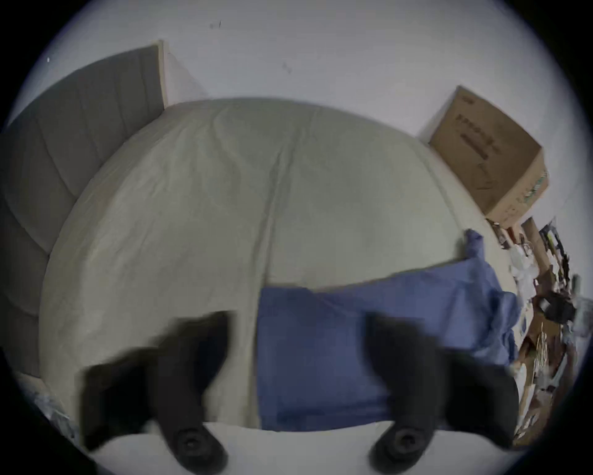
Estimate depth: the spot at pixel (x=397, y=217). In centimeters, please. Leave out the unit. 31.1
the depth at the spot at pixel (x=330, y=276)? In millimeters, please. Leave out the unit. 222
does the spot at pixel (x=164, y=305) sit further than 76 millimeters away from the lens yes
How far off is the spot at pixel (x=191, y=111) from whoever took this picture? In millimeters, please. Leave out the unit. 488
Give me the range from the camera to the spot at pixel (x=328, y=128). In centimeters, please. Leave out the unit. 50.3
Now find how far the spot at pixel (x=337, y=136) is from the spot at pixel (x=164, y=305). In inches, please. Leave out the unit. 22.7
